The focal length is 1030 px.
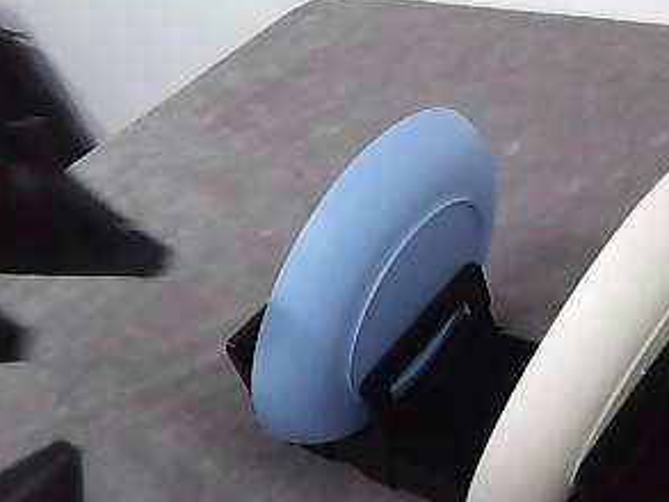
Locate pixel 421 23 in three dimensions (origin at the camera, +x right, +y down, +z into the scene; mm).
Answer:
(87, -228, 1026)

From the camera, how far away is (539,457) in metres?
0.389

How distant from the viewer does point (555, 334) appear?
1.246 ft

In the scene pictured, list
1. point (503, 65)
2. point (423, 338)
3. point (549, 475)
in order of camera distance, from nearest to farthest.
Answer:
point (549, 475), point (423, 338), point (503, 65)

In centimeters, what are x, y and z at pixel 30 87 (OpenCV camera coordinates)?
(-49.6, -26.9, 175.5)

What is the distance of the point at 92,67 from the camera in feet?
5.406

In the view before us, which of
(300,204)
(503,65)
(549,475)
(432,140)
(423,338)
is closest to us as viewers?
(549,475)

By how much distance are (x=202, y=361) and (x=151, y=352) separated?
48 mm

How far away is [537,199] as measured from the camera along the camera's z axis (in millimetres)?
735

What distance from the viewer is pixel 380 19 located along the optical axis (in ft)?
3.502

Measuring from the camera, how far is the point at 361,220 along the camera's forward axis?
0.477 metres

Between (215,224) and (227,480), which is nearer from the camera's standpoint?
(227,480)

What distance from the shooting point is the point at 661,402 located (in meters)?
0.501

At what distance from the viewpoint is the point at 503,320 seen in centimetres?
65.2

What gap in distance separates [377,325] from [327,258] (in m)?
0.065

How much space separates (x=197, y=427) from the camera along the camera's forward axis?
2.209ft

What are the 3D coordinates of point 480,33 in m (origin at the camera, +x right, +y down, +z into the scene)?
(0.139, -0.208, 0.969)

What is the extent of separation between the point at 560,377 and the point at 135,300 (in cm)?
49.1

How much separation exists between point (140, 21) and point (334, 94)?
0.577 metres

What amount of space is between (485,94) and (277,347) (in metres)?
0.456

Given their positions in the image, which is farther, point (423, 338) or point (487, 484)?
point (423, 338)

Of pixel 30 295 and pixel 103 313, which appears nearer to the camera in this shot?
pixel 103 313

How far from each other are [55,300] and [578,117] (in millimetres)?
438
